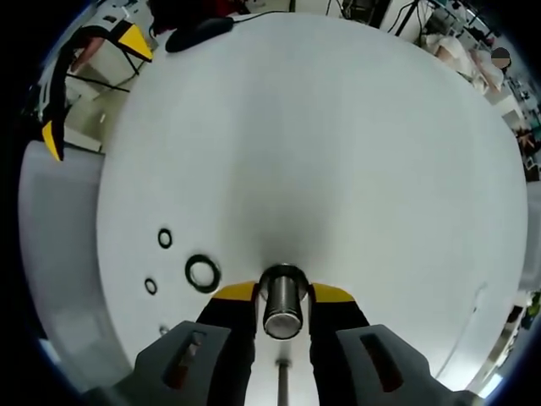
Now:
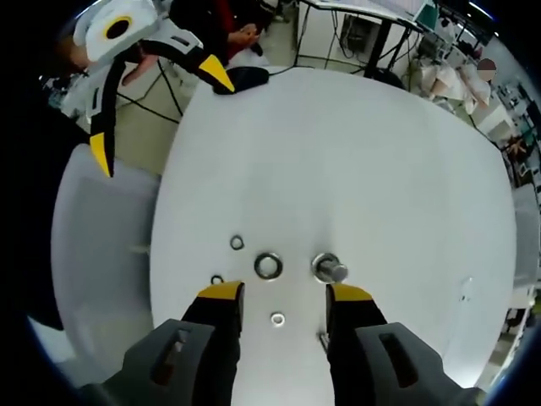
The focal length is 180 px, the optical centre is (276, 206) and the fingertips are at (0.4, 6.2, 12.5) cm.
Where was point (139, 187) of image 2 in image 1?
[85, 173]
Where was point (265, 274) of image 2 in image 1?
[198, 283]
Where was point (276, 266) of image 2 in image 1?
[213, 276]
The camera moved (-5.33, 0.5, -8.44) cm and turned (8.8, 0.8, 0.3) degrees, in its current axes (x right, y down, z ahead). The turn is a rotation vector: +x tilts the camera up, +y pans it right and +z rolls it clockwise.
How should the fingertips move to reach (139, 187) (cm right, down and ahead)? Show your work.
In image 1: (85, 173)
Lens distortion: too large to triangulate
Depth by eye ≈ 22.2 cm
Right of the camera ≈ -21.8 cm
Down from the camera ≈ -3.1 cm
Offset = (right, down, depth) - fingertips = (-21.8, -3.1, 22.2) - (0.4, 6.2, 12.5) = (-22.2, -9.3, 9.7) cm
Between the fingers? no
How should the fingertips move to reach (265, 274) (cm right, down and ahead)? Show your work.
In image 1: (198, 283)
Lens distortion: too large to triangulate
Depth by eye ≈ 20.7 cm
Right of the camera ≈ -1.4 cm
Down from the camera ≈ 8.3 cm
Offset = (right, down, depth) - fingertips = (-1.4, 8.3, 20.7) - (0.4, 6.2, 12.5) = (-1.8, 2.1, 8.2) cm
Between the fingers? no
